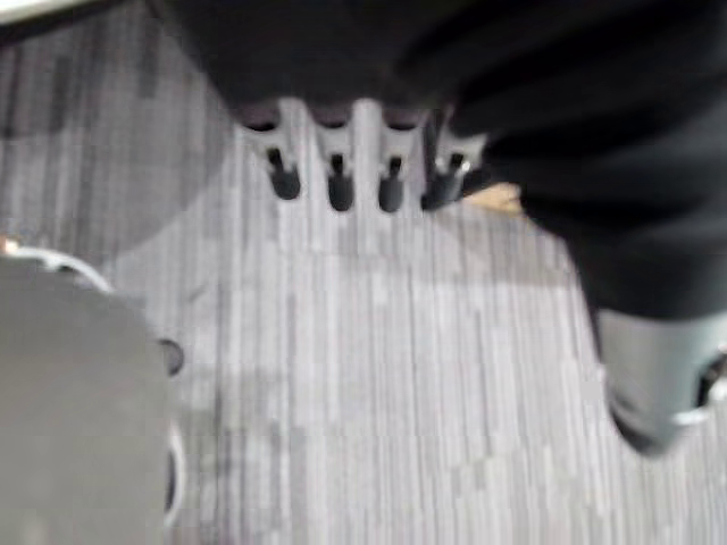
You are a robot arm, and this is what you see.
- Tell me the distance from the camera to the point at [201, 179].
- Estimated at 22.2 inches.
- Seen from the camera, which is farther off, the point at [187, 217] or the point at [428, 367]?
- It would be the point at [428, 367].
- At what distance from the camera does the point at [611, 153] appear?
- It's roughly 2.0 inches from the lens.
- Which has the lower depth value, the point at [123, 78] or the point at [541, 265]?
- The point at [123, 78].
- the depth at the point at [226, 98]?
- The point at [226, 98] sits about 3.4 inches away.
